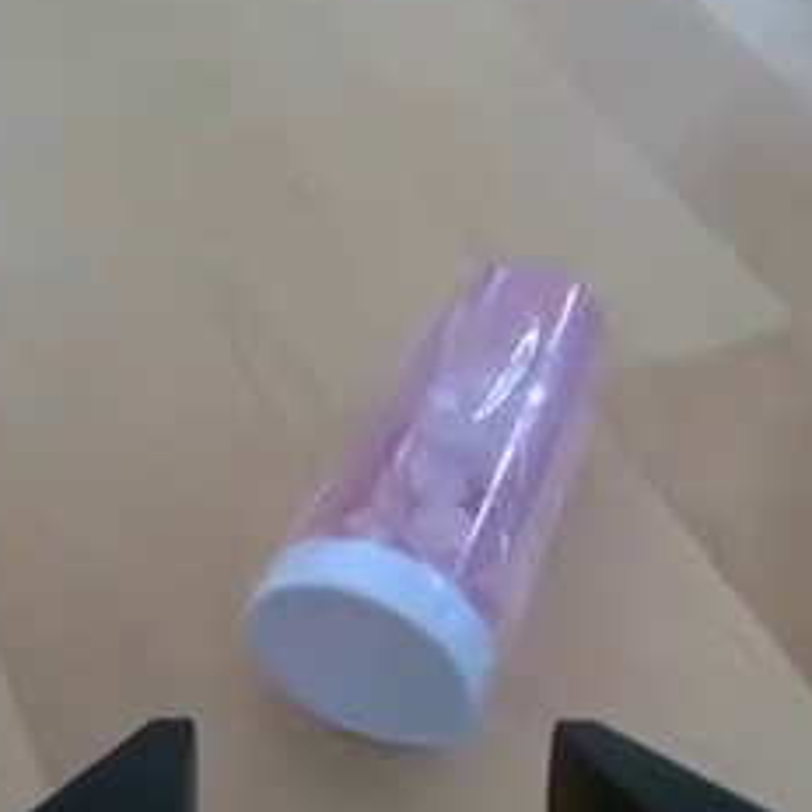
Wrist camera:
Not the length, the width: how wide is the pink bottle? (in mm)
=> 25
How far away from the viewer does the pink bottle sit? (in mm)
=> 118
